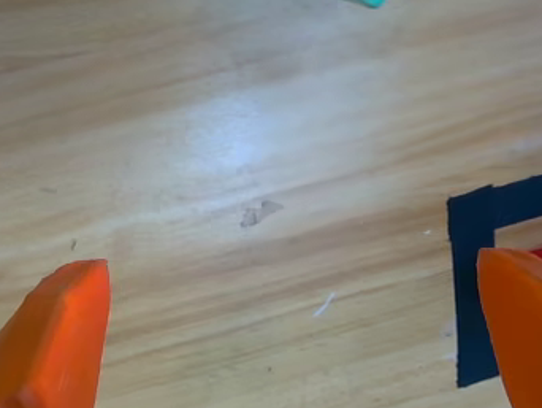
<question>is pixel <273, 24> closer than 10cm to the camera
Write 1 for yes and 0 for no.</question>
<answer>0</answer>
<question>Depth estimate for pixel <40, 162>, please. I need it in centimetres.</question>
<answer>21.8cm.</answer>
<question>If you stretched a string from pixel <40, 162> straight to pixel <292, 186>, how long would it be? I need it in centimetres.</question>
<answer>9.2cm.</answer>
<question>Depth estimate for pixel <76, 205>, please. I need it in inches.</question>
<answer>8.9in.</answer>
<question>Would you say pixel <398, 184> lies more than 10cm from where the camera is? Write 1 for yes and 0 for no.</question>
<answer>1</answer>
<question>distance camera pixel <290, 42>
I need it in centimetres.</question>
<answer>22.0cm.</answer>
